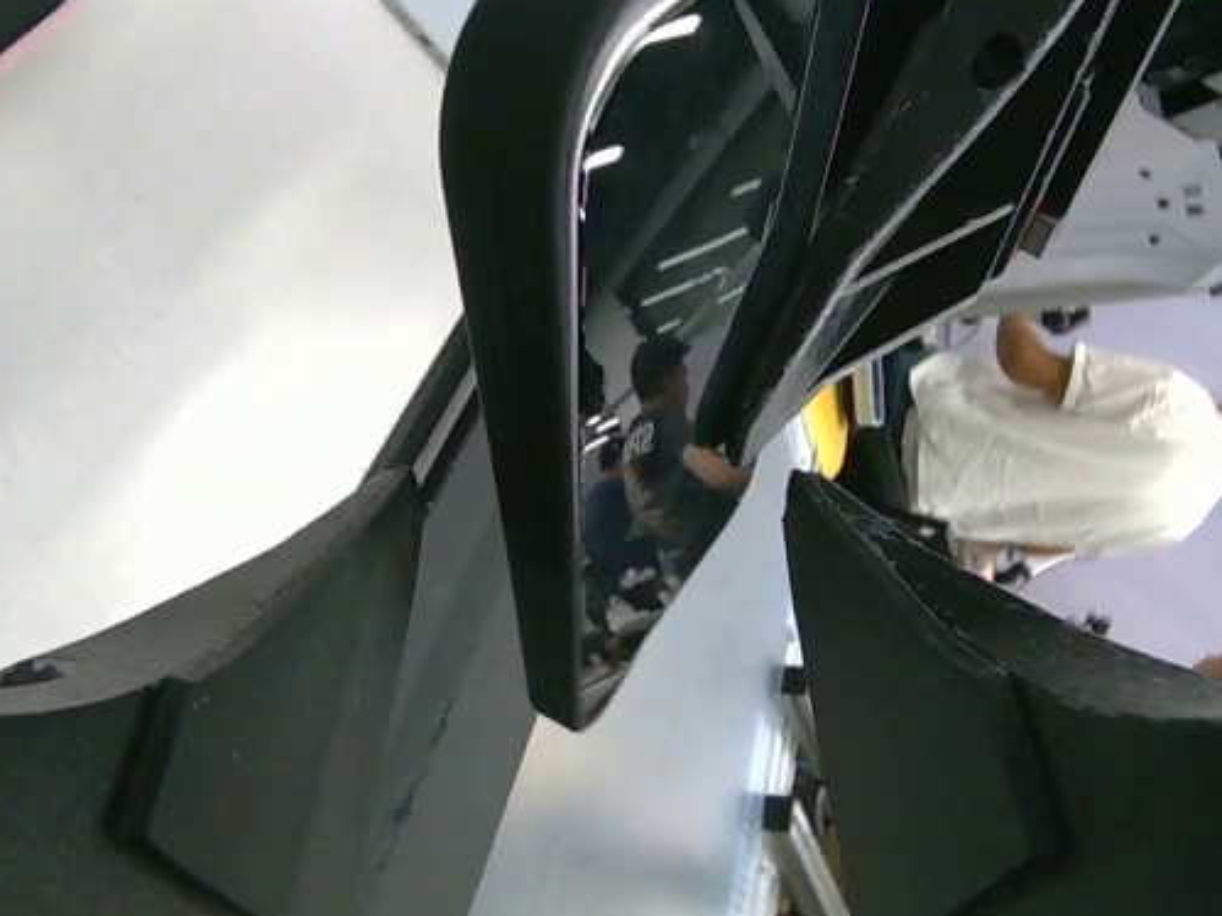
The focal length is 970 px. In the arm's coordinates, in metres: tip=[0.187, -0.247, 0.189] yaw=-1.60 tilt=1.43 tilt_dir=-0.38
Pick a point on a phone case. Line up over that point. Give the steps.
Phone case: pixel (488, 268)
Where the gripper would land: (600, 490)
Error right in the picture ≈ -0.060 m
Error up in the picture ≈ 0.010 m
Picture right, in the arm's axes = (cos(yaw), sin(yaw)) = (cos(-1.60), sin(-1.60)) = (-0.029, -1.000)
Picture up, in the arm's axes = (-sin(yaw), cos(yaw)) = (1.000, -0.029)
Move = error right · picture right + error up · picture up = -0.060 · (-0.029, -1.000) + 0.010 · (1.000, -0.029) = (0.012, 0.060) m
New position = tip + move = (0.187, -0.247) + (0.012, 0.060) = (0.199, -0.187) m
Length of the move = √(0.012² + 0.060²) = 0.061 m
Lined up before the move (within 0.02 m)? 0.061 ≥ 0.02, so no
